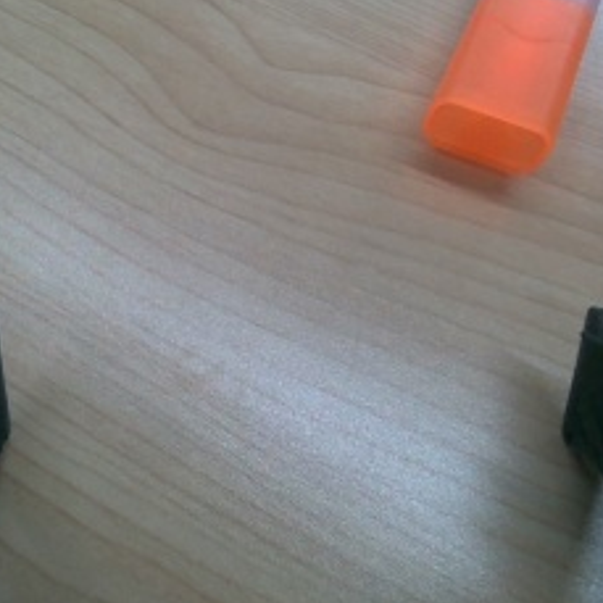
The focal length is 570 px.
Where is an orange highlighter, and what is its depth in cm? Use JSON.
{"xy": [496, 114], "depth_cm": 10.6}
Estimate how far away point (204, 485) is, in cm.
9.3
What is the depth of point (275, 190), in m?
0.118
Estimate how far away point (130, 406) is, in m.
0.099
